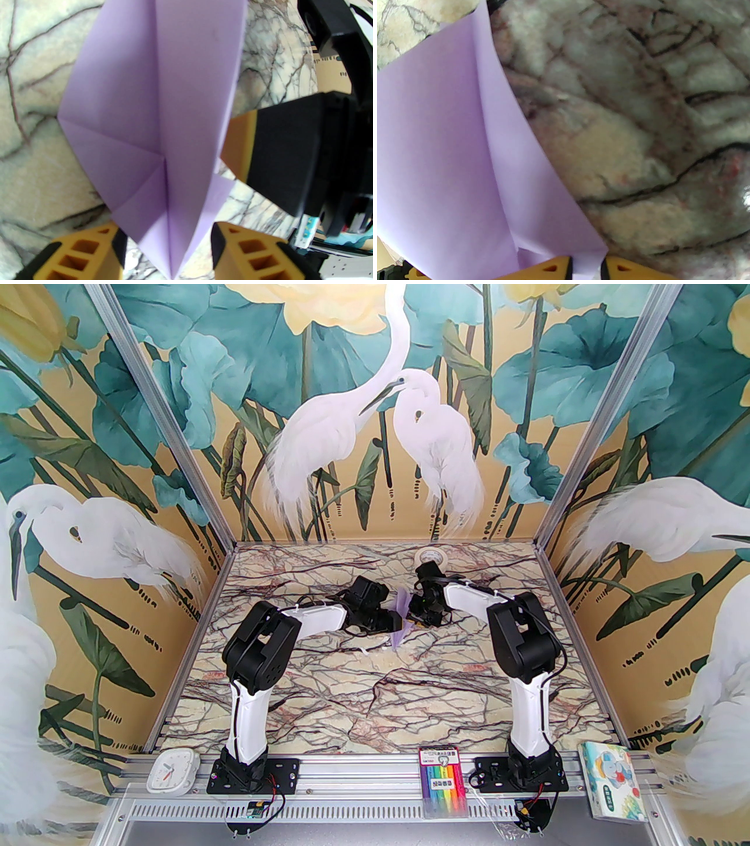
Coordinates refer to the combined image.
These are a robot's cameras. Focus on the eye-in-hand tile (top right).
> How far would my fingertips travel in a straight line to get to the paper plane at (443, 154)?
Roughly 6.7 centimetres.
